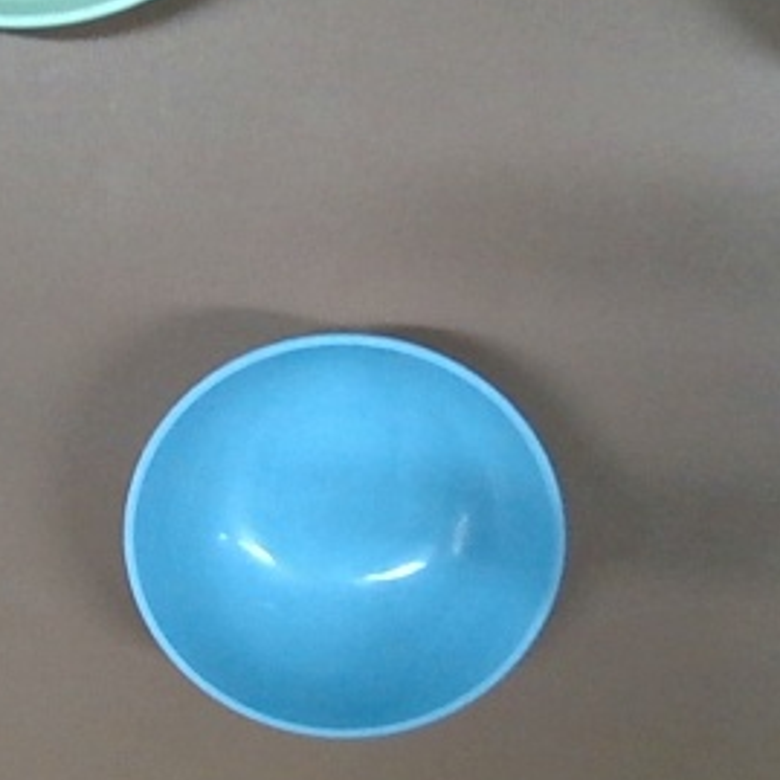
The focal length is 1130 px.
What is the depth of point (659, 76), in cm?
35.3
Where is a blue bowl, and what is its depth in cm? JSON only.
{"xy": [340, 505], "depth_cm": 38.9}
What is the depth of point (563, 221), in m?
0.369
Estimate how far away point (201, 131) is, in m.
0.365
